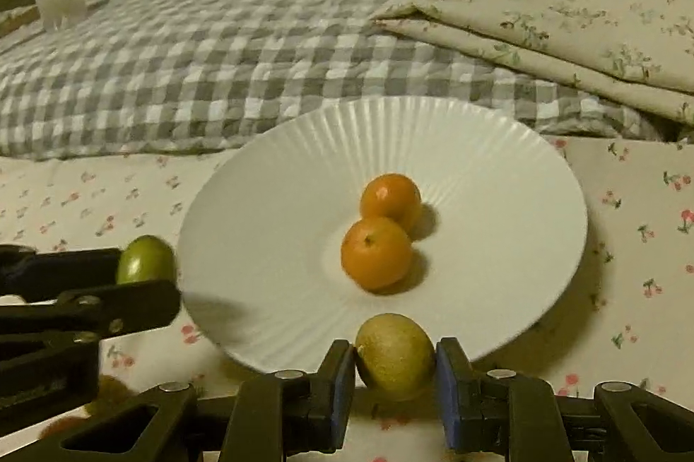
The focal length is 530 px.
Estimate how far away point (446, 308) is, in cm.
25.0
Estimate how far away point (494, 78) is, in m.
0.361
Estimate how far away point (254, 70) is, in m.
0.393
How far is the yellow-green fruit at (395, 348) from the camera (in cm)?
14.3
